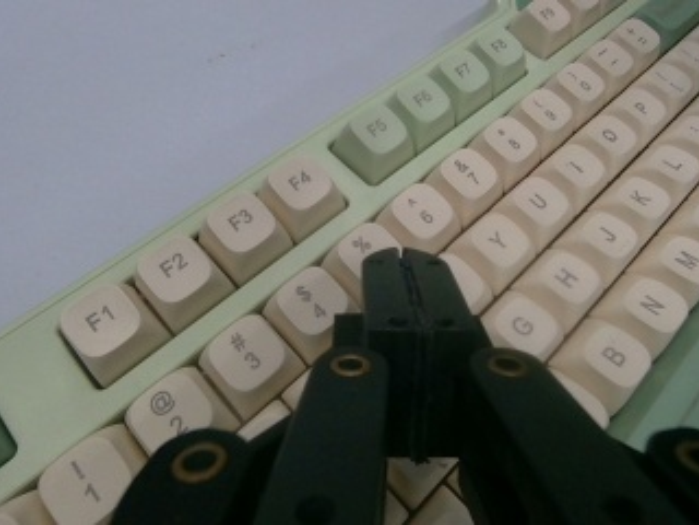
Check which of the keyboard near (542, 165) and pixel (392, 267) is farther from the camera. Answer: the keyboard near (542, 165)
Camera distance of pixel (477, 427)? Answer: 0.066 metres
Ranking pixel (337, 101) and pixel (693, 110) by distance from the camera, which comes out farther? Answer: pixel (337, 101)
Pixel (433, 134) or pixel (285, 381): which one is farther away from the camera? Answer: pixel (433, 134)
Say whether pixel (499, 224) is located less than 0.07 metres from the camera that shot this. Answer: no
